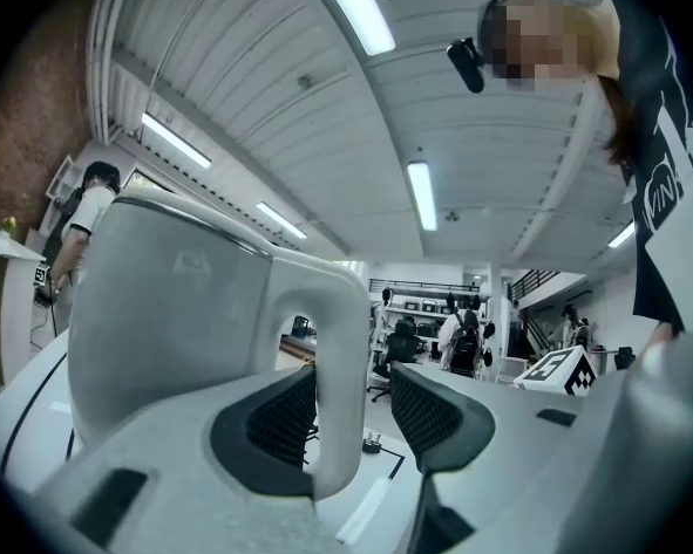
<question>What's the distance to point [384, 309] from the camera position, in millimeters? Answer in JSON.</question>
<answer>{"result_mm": 3274}</answer>
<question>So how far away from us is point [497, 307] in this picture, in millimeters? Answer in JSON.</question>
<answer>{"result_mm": 2551}</answer>
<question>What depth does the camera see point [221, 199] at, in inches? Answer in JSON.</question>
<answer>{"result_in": 129.8}</answer>
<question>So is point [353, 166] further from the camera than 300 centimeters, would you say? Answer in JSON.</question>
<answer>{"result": false}</answer>
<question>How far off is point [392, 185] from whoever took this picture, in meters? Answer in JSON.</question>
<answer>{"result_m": 2.210}</answer>
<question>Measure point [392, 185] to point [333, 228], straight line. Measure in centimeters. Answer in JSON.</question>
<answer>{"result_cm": 178.6}</answer>
